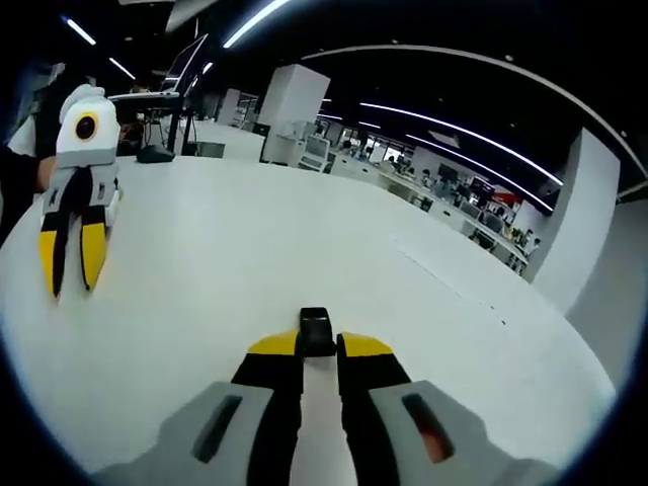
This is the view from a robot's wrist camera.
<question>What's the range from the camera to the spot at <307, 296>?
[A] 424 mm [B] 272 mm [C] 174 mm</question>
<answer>C</answer>
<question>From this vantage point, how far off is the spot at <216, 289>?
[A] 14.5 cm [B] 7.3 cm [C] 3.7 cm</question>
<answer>A</answer>
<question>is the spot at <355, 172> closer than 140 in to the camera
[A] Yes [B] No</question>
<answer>A</answer>
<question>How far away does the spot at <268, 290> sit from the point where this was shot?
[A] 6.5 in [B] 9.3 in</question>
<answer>A</answer>
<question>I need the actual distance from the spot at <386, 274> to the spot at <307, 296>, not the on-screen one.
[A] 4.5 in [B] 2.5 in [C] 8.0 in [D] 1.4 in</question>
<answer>A</answer>
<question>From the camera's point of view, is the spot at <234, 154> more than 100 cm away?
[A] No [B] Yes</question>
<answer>B</answer>
